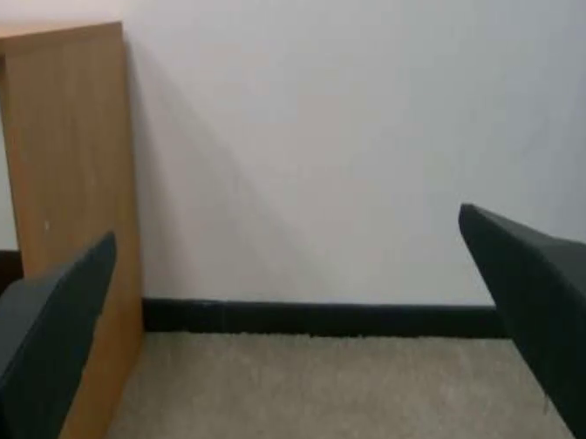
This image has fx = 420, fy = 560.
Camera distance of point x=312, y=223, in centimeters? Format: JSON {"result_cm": 76.4}
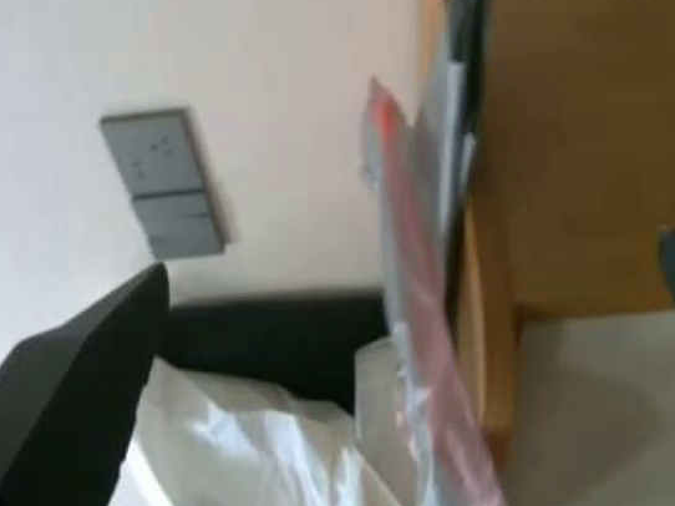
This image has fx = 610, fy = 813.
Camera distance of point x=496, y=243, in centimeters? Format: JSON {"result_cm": 22.9}
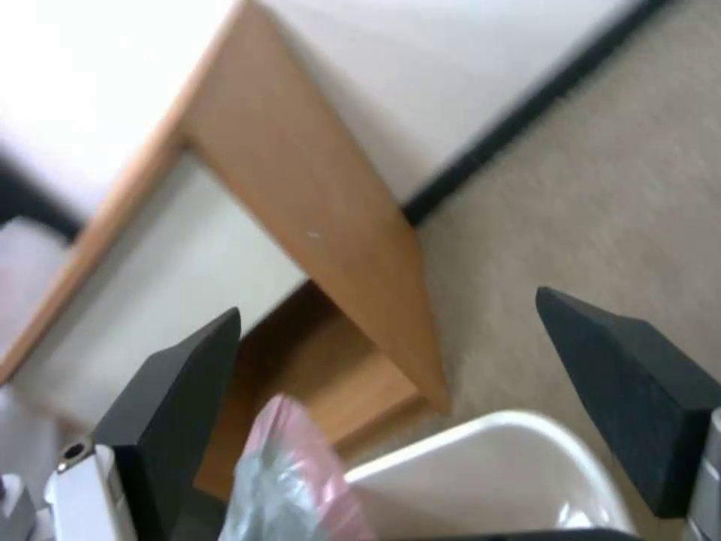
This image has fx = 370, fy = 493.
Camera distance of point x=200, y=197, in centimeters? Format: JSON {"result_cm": 31.7}
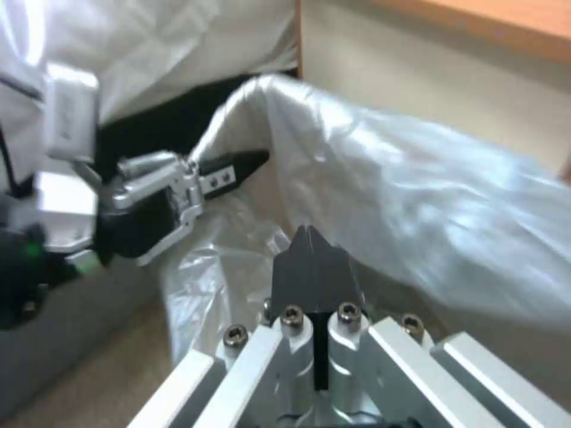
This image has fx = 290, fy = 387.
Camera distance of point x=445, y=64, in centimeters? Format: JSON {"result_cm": 27.6}
